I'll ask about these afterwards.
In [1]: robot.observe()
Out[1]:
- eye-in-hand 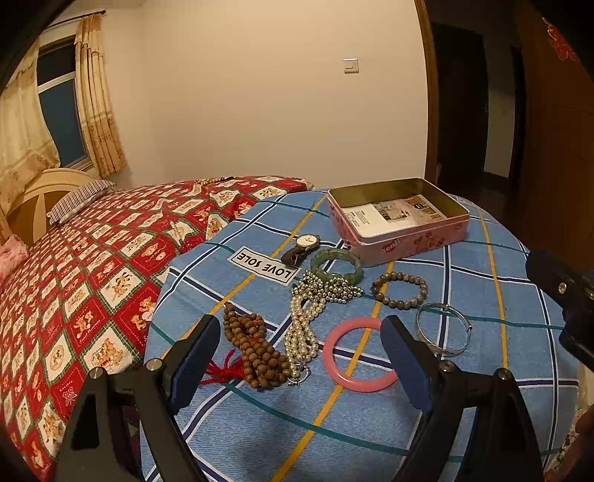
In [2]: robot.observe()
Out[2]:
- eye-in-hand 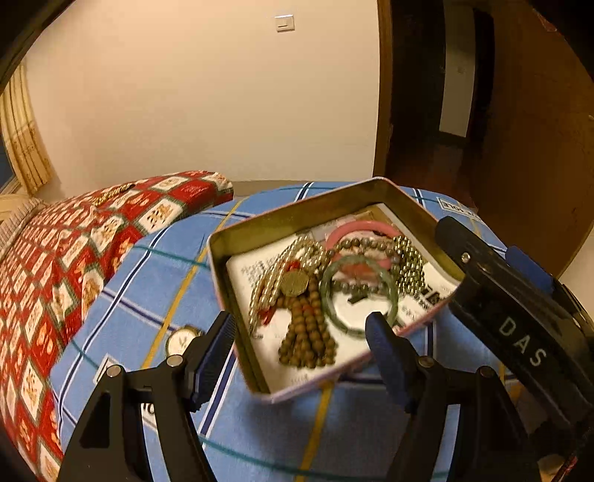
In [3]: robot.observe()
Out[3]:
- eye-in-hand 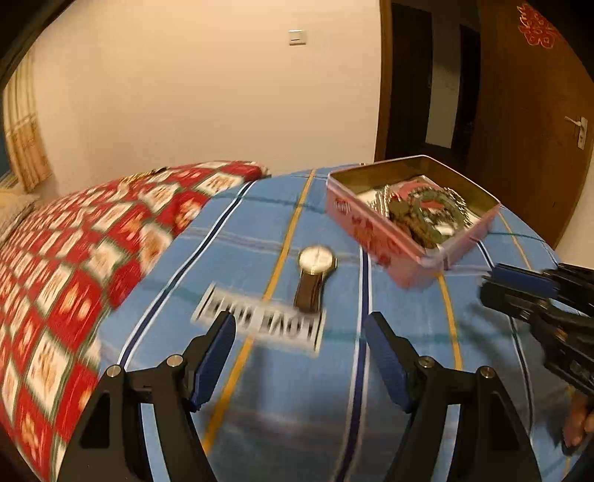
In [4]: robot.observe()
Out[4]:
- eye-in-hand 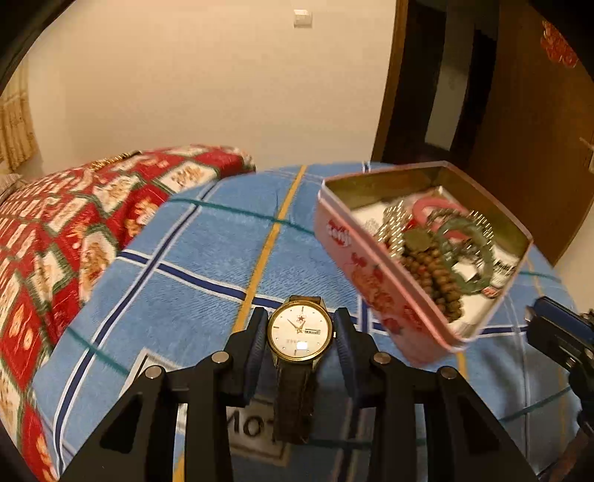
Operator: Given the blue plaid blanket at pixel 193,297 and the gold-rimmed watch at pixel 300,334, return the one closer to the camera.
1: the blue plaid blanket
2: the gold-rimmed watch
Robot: 2
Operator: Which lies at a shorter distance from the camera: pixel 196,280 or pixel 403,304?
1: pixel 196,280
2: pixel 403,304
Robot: 2
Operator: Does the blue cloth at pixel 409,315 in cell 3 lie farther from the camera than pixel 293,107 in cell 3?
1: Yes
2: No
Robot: 2
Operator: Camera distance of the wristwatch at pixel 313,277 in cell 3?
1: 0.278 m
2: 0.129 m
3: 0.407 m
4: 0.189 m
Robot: 4
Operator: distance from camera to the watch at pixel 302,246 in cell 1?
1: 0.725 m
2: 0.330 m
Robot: 2
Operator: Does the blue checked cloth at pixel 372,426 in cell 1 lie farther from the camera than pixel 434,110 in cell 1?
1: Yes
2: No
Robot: 2
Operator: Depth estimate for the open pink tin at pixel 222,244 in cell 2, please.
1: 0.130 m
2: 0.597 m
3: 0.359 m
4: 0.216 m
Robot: 4
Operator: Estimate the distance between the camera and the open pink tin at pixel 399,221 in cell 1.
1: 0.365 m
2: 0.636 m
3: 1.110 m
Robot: 1
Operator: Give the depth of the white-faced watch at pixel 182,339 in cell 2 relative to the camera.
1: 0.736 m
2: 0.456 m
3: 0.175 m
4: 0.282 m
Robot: 3
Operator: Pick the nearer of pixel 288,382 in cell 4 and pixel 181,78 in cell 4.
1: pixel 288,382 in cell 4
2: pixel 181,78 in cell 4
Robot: 1
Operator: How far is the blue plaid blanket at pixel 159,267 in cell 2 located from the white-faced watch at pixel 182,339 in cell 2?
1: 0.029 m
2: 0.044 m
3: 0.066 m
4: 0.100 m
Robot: 4
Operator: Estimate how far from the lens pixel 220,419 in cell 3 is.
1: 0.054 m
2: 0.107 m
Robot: 2
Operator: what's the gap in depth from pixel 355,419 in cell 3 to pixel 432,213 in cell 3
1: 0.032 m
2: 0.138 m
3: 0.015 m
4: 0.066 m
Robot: 2
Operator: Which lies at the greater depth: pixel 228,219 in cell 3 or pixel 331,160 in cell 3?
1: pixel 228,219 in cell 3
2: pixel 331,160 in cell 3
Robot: 2
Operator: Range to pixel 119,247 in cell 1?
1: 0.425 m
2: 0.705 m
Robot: 1
